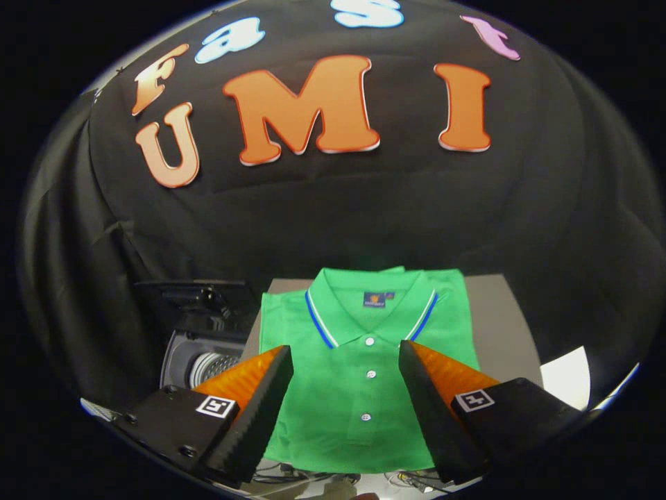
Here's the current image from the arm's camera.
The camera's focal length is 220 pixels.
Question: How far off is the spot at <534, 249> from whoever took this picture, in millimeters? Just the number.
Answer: 577

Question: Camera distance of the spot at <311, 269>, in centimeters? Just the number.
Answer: 75.4

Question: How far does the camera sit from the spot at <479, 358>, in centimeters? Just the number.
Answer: 21.3

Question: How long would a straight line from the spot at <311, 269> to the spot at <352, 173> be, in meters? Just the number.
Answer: 0.388

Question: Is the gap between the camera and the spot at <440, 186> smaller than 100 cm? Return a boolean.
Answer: True

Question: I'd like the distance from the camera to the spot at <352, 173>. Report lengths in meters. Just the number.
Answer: 0.524

